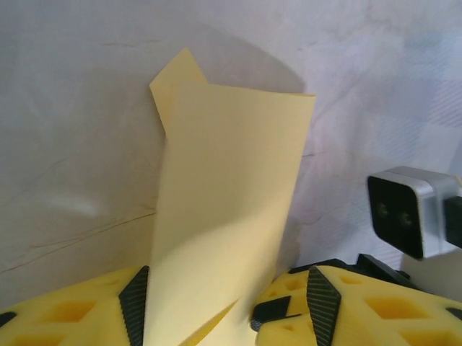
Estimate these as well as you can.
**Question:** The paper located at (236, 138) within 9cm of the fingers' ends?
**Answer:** yes

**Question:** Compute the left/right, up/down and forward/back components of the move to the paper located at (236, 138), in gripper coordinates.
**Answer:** right 0.3cm, up 3.6cm, forward 3.8cm

